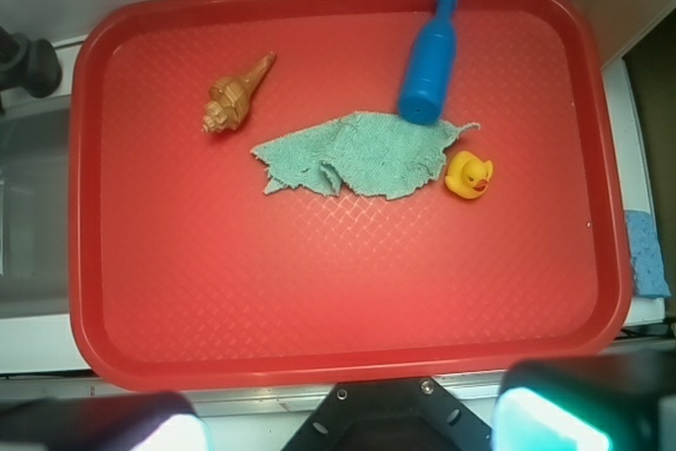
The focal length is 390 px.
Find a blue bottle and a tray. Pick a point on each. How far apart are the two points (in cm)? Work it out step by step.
Blue bottle: at (432, 55), depth ≈ 27.4 cm
Tray: at (210, 283), depth ≈ 29.2 cm
Gap in the image plane ≈ 23.4 cm
Depth gap = 29.2 − 27.4 = 1.8 cm
Distance = √(gap in the image plane² + depth gap²) = √(23.4² + 1.8²) = 23.5 cm
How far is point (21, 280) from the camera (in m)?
0.295
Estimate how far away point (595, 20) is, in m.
0.288
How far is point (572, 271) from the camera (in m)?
0.293
